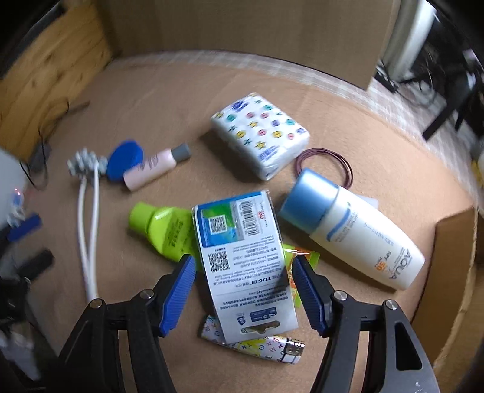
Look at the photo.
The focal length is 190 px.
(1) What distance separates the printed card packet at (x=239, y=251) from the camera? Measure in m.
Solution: 0.128
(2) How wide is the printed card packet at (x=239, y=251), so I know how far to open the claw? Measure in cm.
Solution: 5.7
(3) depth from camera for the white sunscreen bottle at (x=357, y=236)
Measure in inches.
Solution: 4.5
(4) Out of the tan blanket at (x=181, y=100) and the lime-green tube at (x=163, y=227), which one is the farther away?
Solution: tan blanket
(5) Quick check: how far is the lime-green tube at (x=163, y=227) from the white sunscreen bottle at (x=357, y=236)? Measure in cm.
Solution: 14.9
